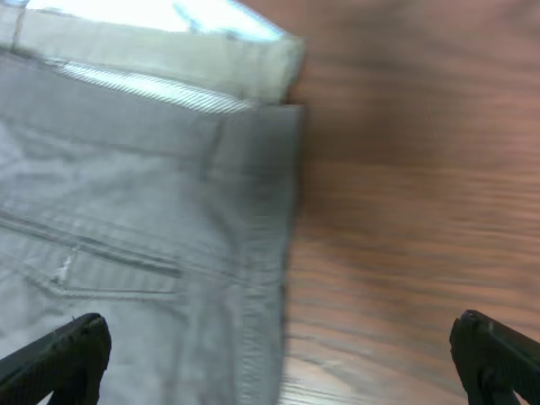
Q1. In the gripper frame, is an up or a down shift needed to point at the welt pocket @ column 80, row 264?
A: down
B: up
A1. A: down

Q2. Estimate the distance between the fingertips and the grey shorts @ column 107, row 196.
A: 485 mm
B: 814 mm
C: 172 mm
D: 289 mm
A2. C: 172 mm

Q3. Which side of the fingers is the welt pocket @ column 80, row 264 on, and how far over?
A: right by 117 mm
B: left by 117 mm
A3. B: left by 117 mm

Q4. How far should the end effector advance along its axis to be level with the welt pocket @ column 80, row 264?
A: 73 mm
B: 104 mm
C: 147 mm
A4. B: 104 mm

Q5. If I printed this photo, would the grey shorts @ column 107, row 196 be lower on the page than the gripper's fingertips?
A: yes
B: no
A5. B: no

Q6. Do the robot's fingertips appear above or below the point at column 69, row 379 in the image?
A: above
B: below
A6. A: above

